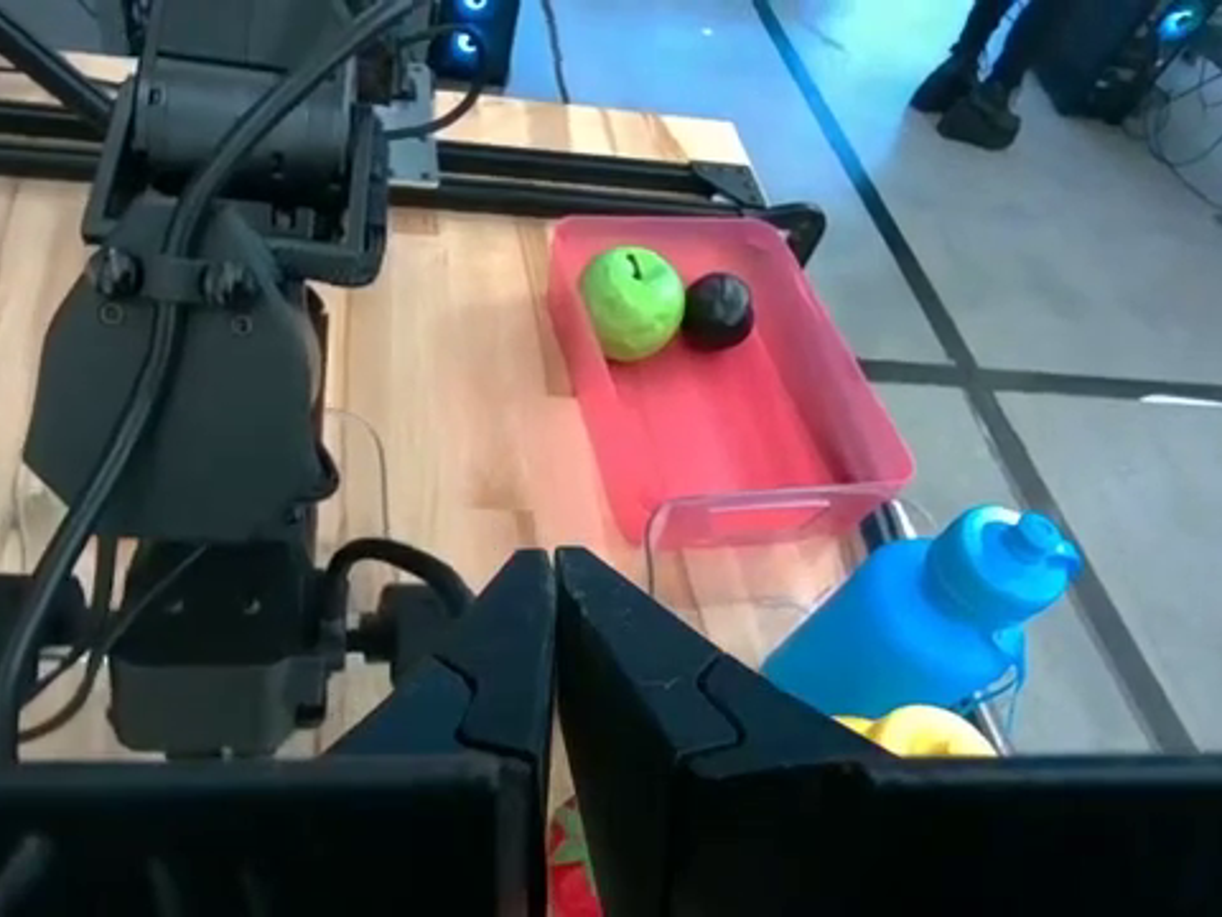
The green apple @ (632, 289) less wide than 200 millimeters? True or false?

true

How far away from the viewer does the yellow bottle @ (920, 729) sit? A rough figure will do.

~280 millimeters

